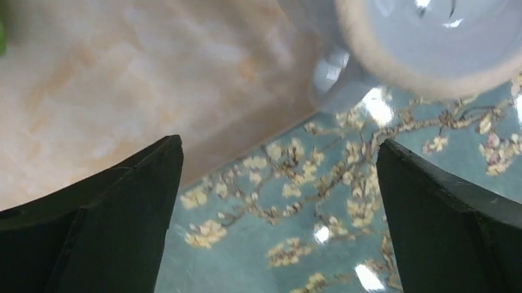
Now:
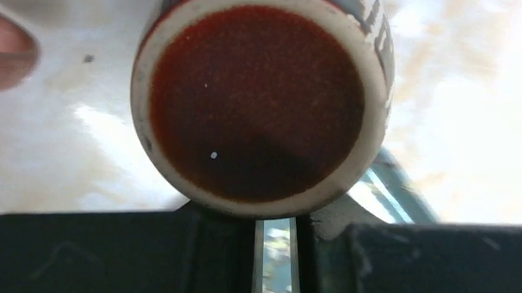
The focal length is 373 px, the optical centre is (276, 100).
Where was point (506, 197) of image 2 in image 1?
out of view
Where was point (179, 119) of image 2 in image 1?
moved
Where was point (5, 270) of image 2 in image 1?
on the gripper
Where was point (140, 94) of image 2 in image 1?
moved
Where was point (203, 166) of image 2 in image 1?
moved
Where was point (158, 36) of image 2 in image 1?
moved
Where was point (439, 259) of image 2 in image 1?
on the gripper
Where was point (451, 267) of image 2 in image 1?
on the gripper
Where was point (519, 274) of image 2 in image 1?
on the gripper
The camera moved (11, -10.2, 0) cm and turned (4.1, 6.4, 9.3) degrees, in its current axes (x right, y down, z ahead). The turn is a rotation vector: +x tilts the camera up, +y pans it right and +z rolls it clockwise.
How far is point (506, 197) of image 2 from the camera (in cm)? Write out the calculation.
Match in image 1: out of view, so can't triangulate
Estimated depth ≈ 26.4 cm
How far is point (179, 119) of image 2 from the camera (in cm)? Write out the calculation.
Match in image 1: it moved, so can't triangulate
Estimated depth ≈ 6.6 cm
